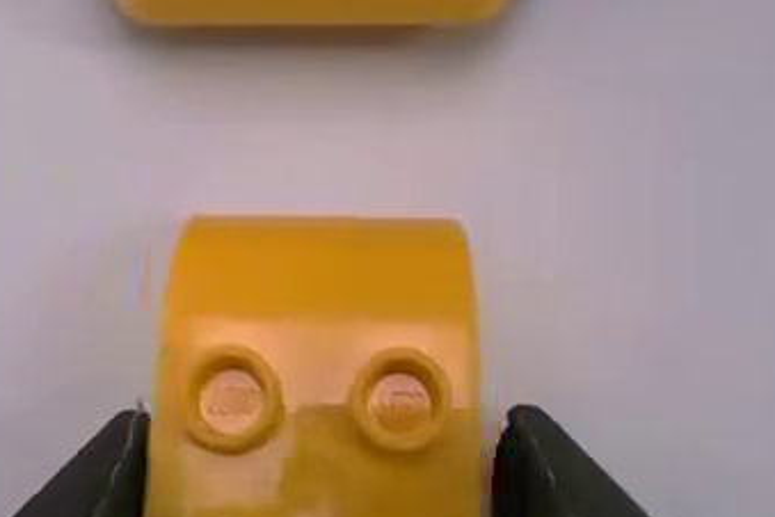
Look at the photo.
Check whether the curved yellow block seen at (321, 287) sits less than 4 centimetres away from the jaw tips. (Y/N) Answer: Y
